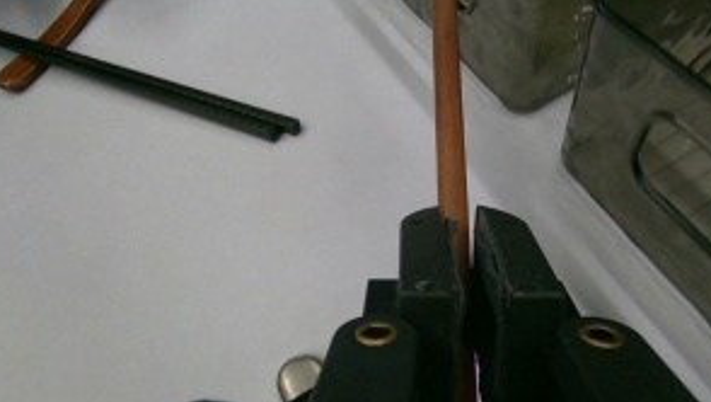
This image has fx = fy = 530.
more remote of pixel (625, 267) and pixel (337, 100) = Pixel (337, 100).
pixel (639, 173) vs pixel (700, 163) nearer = Pixel (639, 173).
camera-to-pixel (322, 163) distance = 22.8 centimeters.
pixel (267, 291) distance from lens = 19.9 centimeters.
